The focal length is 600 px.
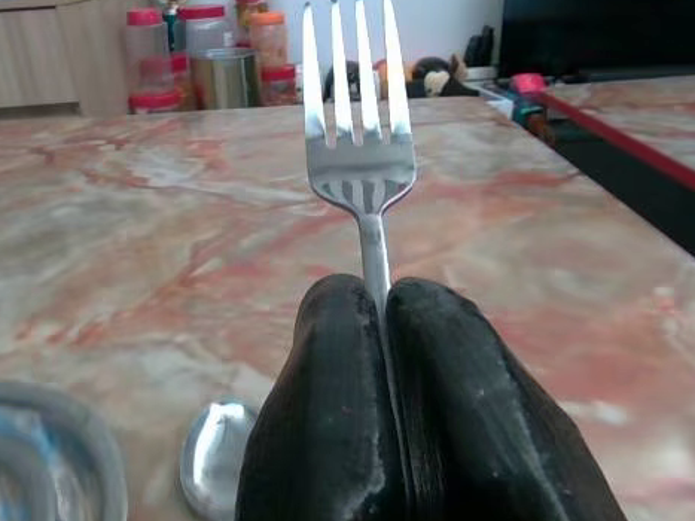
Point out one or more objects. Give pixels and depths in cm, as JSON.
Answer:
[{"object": "silver fork", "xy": [362, 173], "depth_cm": 12.8}]

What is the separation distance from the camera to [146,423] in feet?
0.910

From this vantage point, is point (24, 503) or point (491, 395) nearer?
point (491, 395)

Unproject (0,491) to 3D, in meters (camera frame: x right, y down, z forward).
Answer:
(-0.122, 0.081, 0.203)

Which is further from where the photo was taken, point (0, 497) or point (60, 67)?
point (60, 67)

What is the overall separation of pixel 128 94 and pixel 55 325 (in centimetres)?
89.7

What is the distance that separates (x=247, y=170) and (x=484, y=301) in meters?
0.310

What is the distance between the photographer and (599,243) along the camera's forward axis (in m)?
0.435

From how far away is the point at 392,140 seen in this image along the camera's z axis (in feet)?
0.433

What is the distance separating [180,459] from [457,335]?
0.217m

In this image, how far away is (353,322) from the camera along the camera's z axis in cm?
7.6

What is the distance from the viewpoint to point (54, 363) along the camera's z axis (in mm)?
318

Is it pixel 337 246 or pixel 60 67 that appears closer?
pixel 337 246

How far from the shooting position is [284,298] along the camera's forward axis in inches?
14.77

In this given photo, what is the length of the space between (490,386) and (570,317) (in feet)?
1.010

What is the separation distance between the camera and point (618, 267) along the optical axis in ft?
1.325

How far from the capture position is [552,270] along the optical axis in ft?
1.322

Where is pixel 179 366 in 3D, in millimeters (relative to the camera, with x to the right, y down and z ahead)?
(-89, 56, 314)
